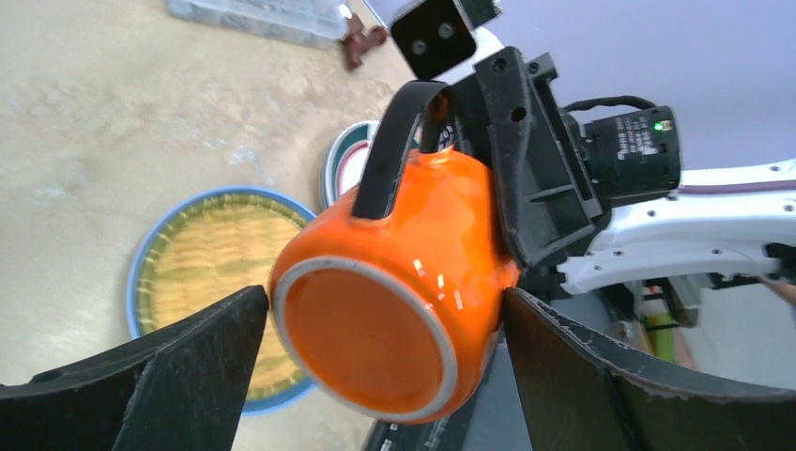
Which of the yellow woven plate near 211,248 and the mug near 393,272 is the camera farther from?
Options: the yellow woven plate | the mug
the yellow woven plate
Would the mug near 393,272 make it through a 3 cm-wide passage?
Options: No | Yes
No
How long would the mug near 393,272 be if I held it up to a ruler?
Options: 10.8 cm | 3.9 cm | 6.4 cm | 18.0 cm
10.8 cm
